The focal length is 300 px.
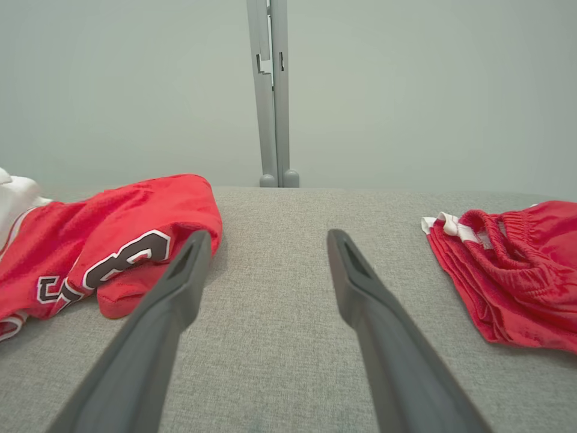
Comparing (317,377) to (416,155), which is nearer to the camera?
(317,377)

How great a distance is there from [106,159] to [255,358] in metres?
0.732

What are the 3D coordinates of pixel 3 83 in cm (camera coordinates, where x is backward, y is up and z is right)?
(-61.6, 32.1, -68.0)

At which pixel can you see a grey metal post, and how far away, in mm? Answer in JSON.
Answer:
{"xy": [282, 100], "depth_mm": 630}

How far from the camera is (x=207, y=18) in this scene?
0.541 meters

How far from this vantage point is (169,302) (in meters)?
0.073

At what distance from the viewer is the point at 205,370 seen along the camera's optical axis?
18.1 centimetres

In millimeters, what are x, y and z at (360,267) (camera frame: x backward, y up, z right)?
(-89, -15, 21)

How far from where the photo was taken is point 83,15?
54.0cm

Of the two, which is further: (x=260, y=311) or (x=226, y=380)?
(x=260, y=311)

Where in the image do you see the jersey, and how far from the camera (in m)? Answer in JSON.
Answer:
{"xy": [71, 252], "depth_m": 0.220}

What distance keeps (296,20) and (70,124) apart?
0.580 metres

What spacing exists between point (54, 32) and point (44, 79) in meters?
0.113

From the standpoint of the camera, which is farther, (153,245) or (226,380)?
(153,245)

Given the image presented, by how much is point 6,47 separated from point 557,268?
97.5 centimetres

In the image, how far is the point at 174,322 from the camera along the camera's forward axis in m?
0.072

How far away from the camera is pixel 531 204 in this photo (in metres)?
0.368

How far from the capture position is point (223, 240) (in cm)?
28.9

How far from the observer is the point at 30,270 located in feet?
0.670
